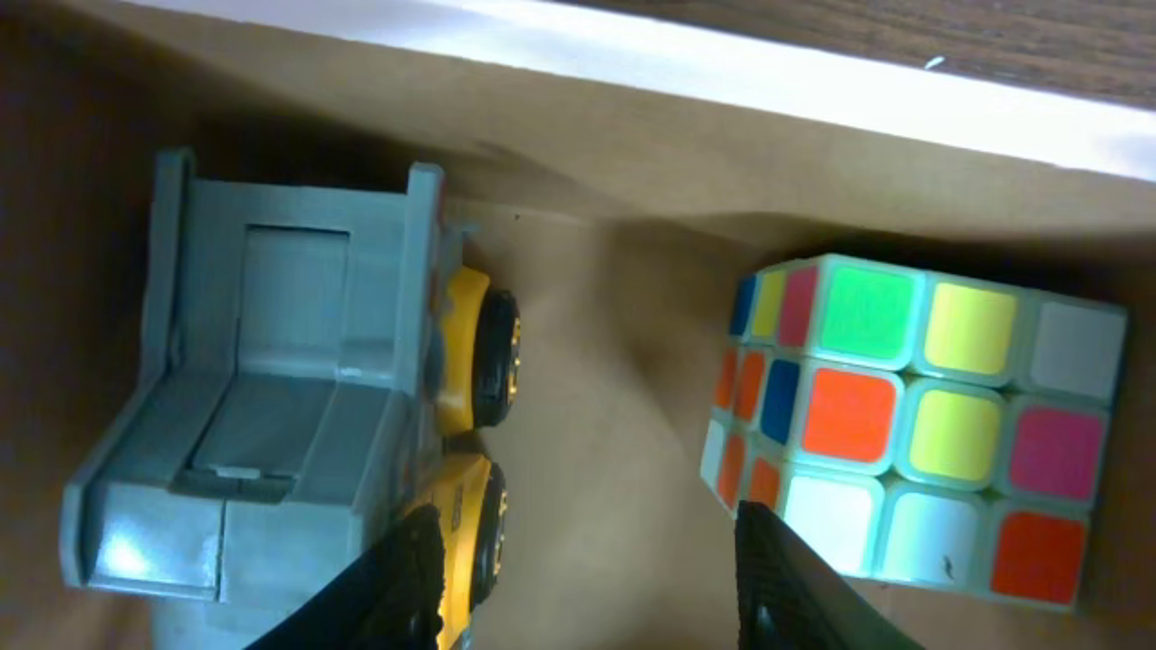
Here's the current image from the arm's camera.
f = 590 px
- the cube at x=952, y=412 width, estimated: 1.8 cm
